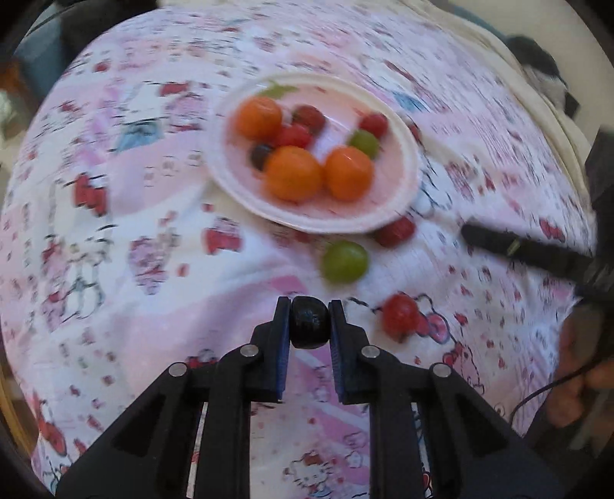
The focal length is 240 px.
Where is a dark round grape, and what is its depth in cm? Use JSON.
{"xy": [310, 319], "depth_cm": 10.7}
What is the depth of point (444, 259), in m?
0.193
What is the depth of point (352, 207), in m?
0.190
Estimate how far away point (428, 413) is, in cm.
5.3
